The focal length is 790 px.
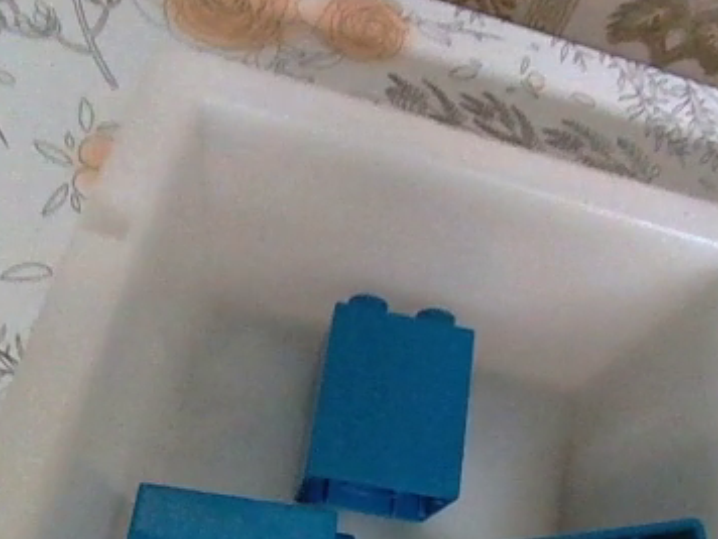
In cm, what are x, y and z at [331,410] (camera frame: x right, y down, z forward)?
(-0.5, 2.9, 16.0)

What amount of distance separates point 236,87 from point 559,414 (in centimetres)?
11.6

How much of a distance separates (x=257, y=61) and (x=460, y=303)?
0.109m

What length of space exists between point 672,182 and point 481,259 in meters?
0.116

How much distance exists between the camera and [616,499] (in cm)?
16.2

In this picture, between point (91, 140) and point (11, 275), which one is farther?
point (91, 140)

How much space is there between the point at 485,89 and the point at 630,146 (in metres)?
0.049

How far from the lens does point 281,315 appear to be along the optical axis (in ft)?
0.624

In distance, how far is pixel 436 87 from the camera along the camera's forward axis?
0.245 meters

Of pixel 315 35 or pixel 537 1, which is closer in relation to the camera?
pixel 315 35

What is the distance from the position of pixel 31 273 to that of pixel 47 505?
0.345 feet

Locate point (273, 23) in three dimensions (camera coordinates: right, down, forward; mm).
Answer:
(-26, -74, 246)

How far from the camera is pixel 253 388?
0.191 m

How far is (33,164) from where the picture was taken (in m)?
0.213

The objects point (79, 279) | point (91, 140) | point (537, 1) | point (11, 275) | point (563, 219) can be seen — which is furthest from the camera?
point (537, 1)

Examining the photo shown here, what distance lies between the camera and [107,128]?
221mm

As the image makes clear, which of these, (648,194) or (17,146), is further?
(17,146)

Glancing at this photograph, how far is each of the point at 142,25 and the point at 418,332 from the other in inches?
5.23

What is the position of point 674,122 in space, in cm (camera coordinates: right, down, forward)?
(10.3, -4.8, 25.5)

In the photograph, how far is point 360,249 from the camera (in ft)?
0.531

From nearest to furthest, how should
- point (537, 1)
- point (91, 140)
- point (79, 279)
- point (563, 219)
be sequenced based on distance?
point (79, 279) → point (563, 219) → point (91, 140) → point (537, 1)

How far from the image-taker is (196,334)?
0.601 ft

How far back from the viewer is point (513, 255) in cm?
15.4
